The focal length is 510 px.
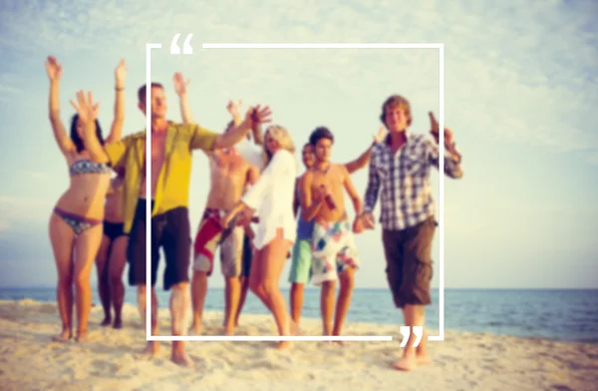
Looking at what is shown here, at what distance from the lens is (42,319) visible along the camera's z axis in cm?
583

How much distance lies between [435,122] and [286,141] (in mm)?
1258

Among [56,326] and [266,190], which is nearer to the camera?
[266,190]

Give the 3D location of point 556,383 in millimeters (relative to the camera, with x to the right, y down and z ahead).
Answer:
(1819, 1326, 3580)

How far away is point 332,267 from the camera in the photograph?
14.9ft

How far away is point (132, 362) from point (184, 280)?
674 millimetres

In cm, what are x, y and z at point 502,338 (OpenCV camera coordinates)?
(225, 158, 560)

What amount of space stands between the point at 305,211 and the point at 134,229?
1537 millimetres

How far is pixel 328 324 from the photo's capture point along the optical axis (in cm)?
469

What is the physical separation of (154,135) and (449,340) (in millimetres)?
3537

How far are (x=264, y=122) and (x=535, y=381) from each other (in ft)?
8.82

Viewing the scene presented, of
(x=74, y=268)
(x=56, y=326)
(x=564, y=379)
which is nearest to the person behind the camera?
(x=564, y=379)

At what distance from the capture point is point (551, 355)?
4.54m

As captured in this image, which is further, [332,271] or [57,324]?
[57,324]

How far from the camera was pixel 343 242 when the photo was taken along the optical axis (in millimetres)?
4594

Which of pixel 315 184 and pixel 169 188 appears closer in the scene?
pixel 169 188

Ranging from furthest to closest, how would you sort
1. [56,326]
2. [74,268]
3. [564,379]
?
1. [56,326]
2. [74,268]
3. [564,379]

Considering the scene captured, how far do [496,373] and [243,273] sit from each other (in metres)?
2.37

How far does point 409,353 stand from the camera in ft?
12.3

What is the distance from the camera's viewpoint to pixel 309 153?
4918mm

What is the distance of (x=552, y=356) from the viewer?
4496 millimetres

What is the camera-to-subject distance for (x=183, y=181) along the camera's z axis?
3941 millimetres

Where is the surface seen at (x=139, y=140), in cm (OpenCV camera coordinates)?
(-128, -44, 405)
